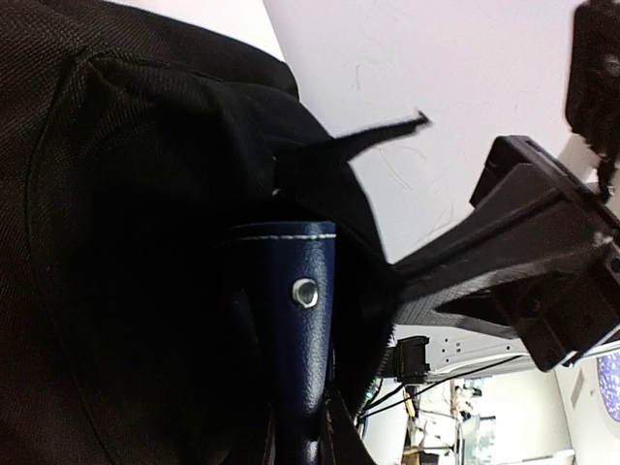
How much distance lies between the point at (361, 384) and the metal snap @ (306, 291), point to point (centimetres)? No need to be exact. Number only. 6
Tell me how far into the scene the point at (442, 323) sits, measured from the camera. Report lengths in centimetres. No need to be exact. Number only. 11
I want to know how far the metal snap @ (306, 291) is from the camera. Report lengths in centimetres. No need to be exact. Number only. 8
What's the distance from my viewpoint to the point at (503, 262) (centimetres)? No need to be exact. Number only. 10
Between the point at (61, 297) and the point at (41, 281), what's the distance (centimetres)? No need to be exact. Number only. 1
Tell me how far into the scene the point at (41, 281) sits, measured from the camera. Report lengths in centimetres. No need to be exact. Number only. 8
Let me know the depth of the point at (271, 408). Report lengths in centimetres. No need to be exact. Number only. 8
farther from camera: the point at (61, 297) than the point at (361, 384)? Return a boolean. false
